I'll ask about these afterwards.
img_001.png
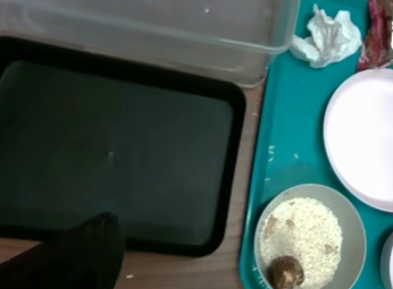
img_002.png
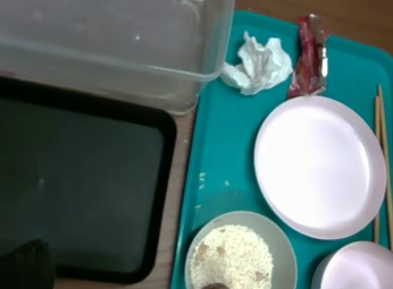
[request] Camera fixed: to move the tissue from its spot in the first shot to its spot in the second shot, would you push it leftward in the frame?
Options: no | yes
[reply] yes
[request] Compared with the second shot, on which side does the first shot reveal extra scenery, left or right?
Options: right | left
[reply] left
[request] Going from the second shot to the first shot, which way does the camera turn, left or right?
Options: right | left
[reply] left
